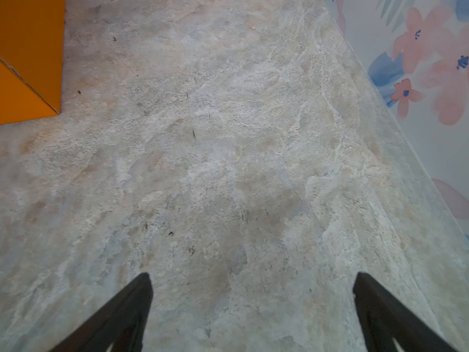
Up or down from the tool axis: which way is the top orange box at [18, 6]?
Up.
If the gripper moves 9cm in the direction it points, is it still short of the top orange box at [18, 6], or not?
Yes.
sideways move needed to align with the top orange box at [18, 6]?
Left: 0.210m.
